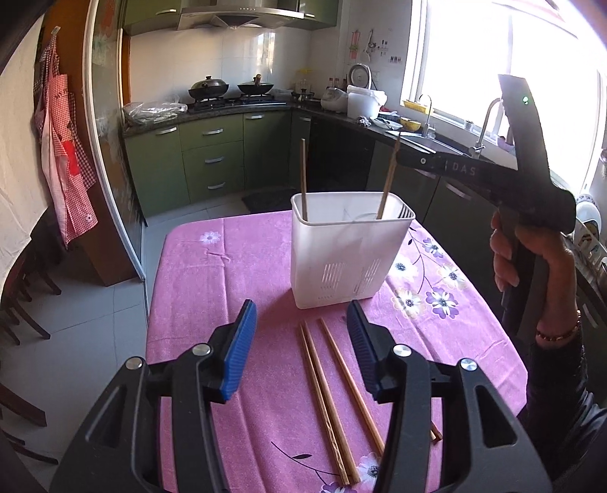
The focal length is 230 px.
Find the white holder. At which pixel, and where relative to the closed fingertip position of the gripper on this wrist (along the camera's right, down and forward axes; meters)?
(347, 250), offset (0.054, -0.033, 0.134)

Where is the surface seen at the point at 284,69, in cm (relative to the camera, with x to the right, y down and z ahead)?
(-16.2, -177.8, 180.9)

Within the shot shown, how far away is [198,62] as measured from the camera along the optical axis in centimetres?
136.4

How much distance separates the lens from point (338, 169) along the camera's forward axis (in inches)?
55.23

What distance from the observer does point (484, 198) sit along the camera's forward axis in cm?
66.4

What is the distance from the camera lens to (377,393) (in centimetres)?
6.8

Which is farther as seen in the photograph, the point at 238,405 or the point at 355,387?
the point at 355,387

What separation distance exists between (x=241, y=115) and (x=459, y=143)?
1.499m

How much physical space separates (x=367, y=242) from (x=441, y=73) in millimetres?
1719

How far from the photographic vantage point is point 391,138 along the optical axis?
968mm

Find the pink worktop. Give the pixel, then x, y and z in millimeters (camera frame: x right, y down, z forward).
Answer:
[213,284], at (-142, 58, 356)

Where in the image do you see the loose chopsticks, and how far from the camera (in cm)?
(330,398), 23.6 cm

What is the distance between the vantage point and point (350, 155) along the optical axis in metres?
1.255

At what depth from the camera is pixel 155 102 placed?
1183 mm

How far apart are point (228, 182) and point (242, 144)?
33.4cm

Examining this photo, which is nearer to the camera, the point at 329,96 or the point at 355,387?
the point at 355,387

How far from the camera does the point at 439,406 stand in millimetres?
219

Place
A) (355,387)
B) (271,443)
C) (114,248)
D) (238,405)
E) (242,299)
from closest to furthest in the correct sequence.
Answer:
(271,443)
(238,405)
(355,387)
(242,299)
(114,248)

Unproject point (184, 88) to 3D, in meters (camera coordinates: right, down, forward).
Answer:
(-0.992, -1.370, 1.452)

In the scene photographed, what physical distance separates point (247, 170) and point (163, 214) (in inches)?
30.35
